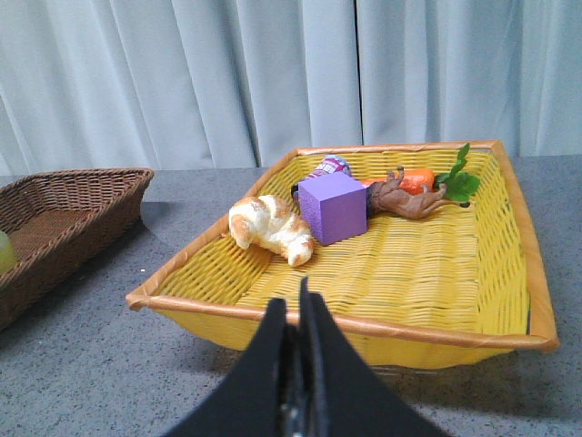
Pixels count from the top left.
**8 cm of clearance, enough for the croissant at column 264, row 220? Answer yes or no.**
Yes

